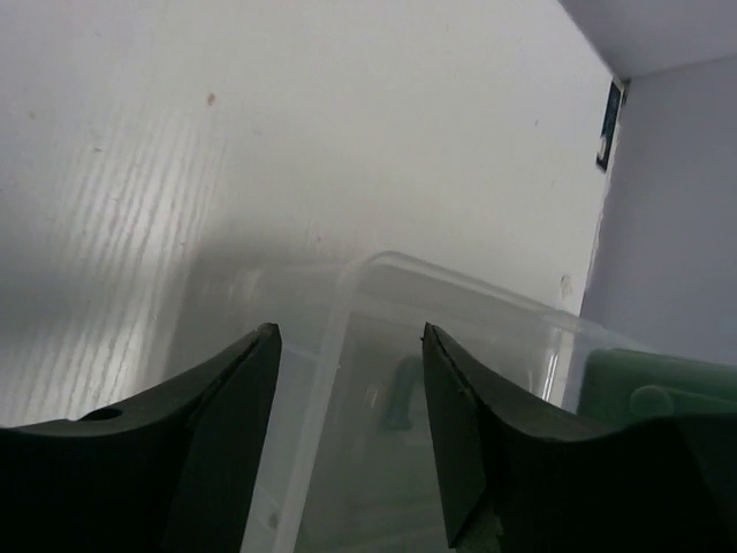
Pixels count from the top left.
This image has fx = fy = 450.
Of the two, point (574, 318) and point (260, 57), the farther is point (574, 318).
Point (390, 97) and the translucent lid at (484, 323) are 215 millimeters apart.
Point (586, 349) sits 572 millimeters from the camera.
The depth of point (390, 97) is 314 millimeters.
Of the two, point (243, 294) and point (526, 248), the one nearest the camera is point (243, 294).
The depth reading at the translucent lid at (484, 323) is 416 millimeters.
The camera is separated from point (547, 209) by 471 millimeters.
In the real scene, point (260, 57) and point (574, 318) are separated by 455 millimeters, point to point.
